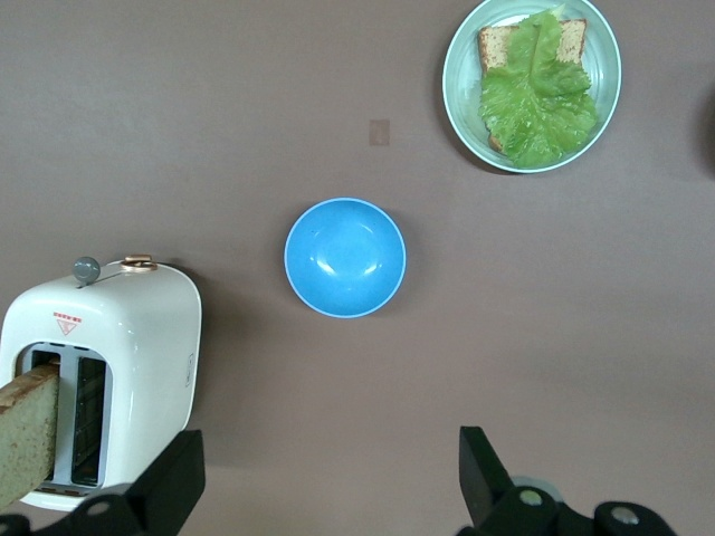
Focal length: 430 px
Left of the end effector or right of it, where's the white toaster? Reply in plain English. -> To line up with the white toaster, the gripper must shift left.
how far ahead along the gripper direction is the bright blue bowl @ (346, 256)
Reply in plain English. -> For the fingertips to be even with the bright blue bowl, the arm must advance 14.1 inches.
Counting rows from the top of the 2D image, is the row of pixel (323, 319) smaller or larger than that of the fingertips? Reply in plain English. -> The row number is smaller for pixel (323, 319).
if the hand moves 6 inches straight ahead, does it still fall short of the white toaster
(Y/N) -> Y
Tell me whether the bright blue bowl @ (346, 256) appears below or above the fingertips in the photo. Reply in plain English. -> The bright blue bowl @ (346, 256) appears above the fingertips in the photo.
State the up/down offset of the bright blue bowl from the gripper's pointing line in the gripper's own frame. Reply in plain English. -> Aligning the fingers with the bright blue bowl, as seen in the wrist camera, takes a vertical move of 2.0 inches up.
